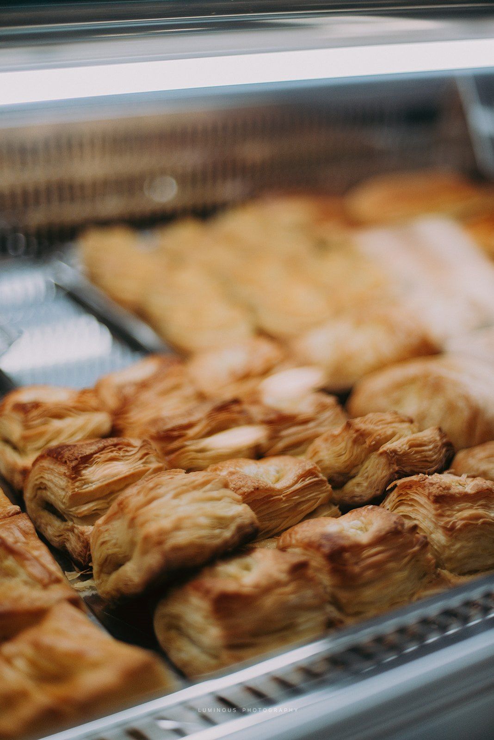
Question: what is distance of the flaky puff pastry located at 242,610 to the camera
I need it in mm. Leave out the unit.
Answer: 477

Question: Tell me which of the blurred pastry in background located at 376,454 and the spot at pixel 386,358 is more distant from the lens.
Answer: spot at pixel 386,358

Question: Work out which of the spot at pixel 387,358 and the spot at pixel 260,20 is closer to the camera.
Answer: spot at pixel 260,20

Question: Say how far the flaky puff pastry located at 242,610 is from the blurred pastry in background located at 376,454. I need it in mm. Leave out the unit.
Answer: 151

